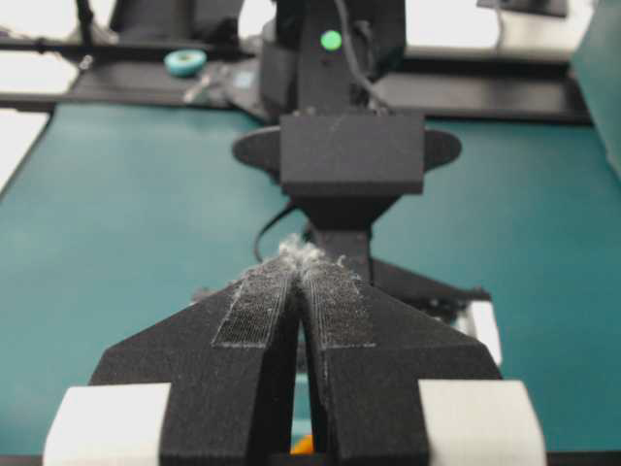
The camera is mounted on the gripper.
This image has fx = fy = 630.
Query: Okay, the point at <122, 200> versus the point at <173, 90>: which one's closer to the camera?
Result: The point at <122, 200>.
Query: What distance separates the point at <511, 192> from the camera?
Result: 55.4 centimetres.
Query: Next, the distance between the point at <56, 21> and the point at <122, 200>.
Result: 37.9 centimetres.
Query: Need depth of the point at <207, 52> from the camera.
Result: 70.8 centimetres.
